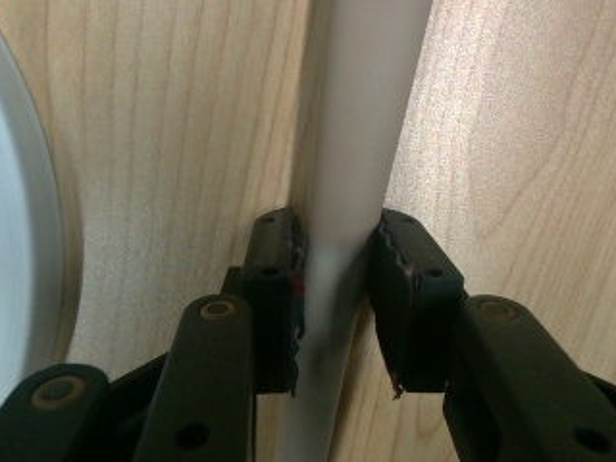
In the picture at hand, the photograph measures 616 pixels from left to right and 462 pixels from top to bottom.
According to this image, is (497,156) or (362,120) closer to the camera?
(362,120)

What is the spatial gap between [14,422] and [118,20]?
90 mm

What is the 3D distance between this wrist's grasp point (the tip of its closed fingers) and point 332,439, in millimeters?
54

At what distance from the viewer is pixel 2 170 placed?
0.309 feet

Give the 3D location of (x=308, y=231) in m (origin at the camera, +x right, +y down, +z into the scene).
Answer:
(0.000, 0.000, 0.088)

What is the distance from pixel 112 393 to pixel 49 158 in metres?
0.072

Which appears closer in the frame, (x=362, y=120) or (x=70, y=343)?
(x=362, y=120)

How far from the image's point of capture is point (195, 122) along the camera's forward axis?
10.4cm

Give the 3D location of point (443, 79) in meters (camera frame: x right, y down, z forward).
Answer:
(0.033, -0.037, 0.104)

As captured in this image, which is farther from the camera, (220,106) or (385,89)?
(220,106)

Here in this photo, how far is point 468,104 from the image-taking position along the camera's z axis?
10.5 cm

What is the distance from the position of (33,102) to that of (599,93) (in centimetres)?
14.2

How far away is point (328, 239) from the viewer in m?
0.085

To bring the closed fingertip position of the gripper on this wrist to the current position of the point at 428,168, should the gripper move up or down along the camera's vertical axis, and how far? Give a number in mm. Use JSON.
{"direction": "up", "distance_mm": 24}

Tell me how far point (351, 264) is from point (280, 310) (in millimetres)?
22

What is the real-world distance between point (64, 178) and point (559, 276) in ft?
0.438

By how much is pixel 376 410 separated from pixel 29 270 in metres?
0.099

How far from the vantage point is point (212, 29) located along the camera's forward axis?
101mm

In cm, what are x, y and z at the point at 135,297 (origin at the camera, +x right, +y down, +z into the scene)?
(-4.7, 1.8, 11.2)

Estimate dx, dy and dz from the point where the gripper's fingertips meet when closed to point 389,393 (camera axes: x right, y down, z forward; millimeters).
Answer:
(17, 38, 5)

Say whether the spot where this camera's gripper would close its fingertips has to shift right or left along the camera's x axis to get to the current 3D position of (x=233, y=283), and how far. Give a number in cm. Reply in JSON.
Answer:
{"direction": "left", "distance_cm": 2.1}

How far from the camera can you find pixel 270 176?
0.351ft

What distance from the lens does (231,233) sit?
110 mm

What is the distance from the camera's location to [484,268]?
0.371 feet

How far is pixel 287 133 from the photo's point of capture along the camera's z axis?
106 millimetres
